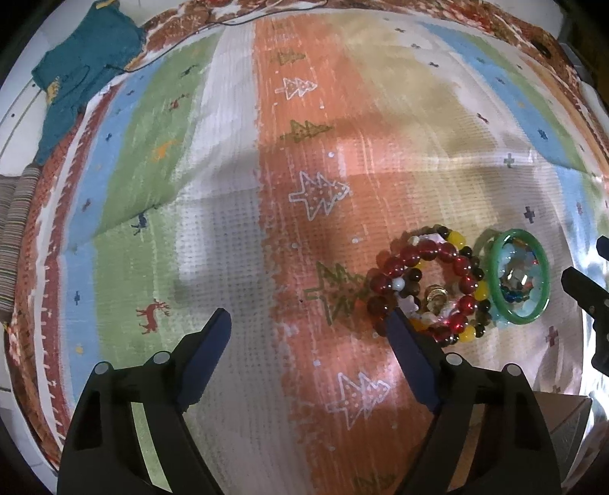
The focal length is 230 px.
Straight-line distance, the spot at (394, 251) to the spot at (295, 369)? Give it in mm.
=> Around 97 millimeters, point to point.
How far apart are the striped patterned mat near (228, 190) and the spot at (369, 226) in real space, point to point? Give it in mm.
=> That's roughly 104 millimeters.
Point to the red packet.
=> This photo doesn't show any red packet.
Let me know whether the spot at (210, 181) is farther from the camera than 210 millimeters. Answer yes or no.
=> no
